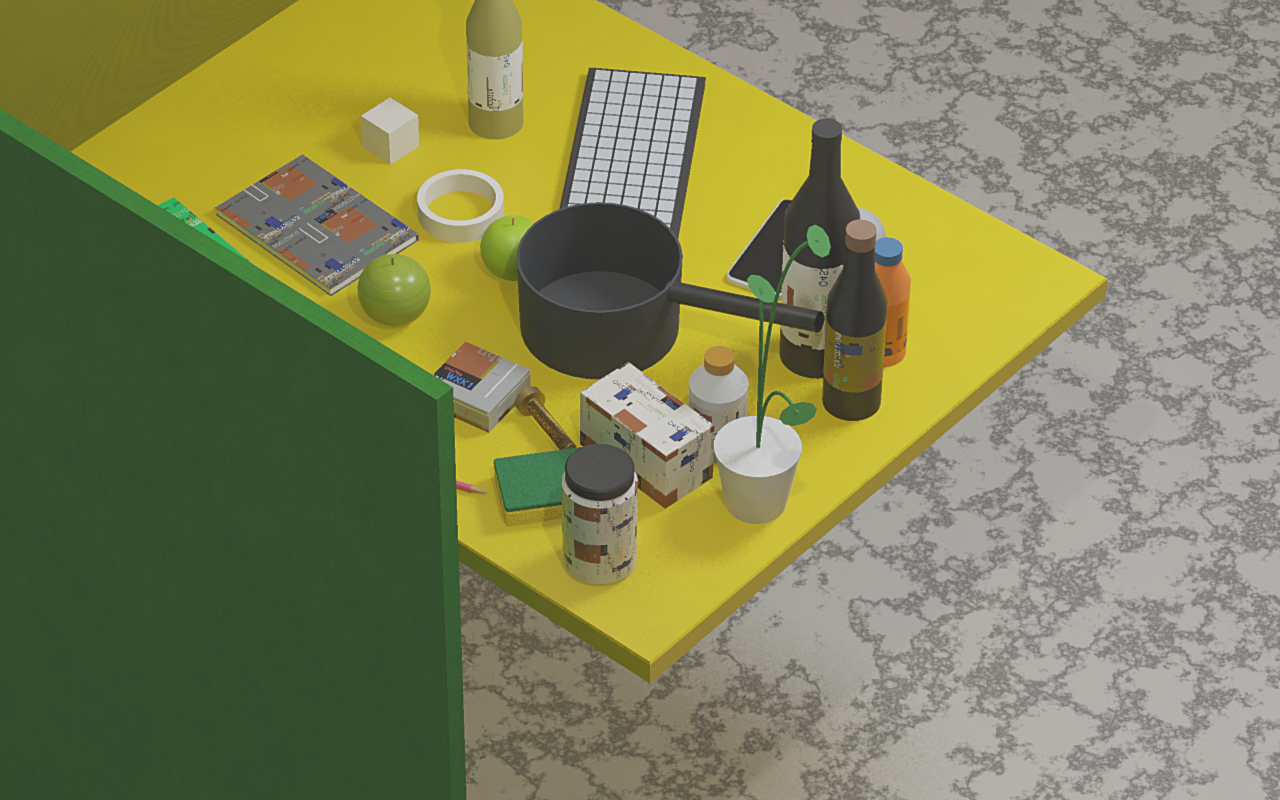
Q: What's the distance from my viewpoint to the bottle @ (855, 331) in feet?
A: 13.7
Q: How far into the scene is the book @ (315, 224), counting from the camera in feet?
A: 14.6
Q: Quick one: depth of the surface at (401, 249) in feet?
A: 14.6
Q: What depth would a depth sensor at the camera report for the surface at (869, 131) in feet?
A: 18.6
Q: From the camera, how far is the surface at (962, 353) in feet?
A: 14.2
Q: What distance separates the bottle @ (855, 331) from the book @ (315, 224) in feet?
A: 2.1
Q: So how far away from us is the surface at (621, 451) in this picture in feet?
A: 13.2
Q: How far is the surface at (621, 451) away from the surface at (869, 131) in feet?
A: 5.6
